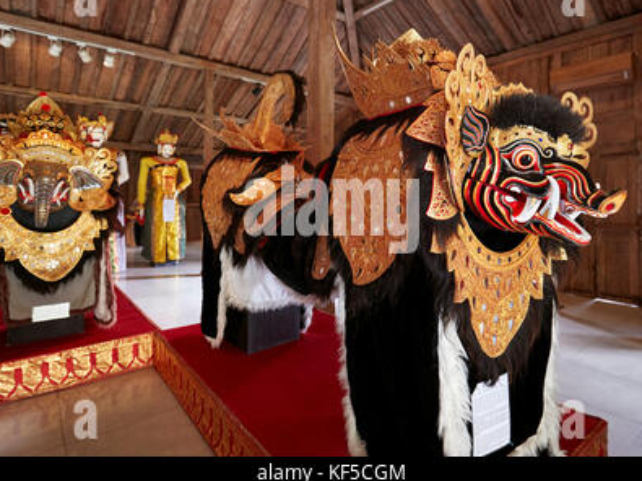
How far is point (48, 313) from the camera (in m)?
2.371
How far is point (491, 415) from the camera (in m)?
1.093
